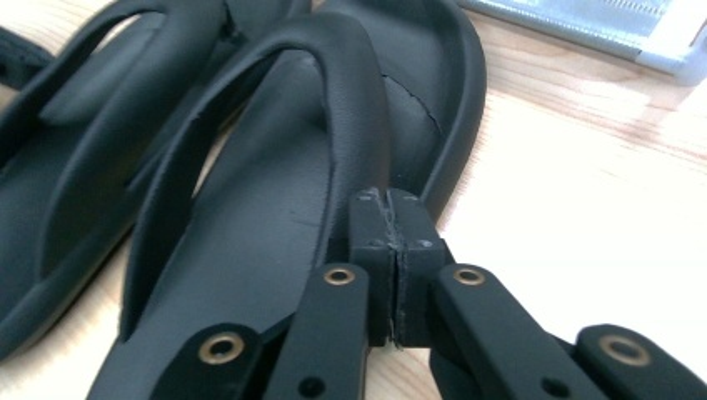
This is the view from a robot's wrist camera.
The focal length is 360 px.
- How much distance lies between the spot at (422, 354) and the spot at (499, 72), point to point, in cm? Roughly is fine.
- 14 centimetres
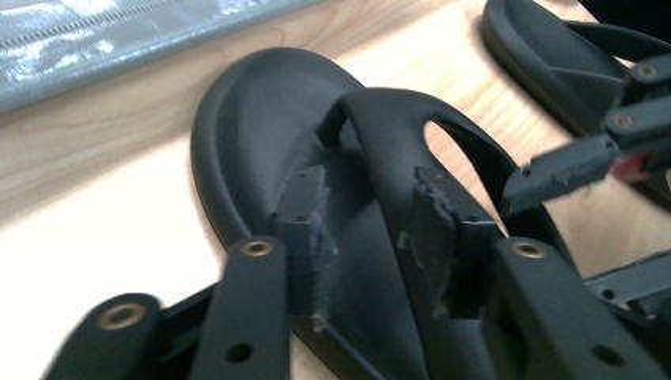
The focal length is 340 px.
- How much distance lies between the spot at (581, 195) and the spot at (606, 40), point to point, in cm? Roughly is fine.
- 16 centimetres
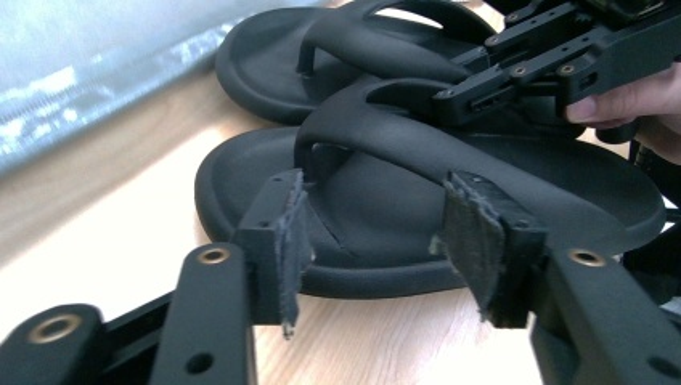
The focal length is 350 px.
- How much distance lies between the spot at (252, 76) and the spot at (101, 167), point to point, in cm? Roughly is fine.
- 11 centimetres
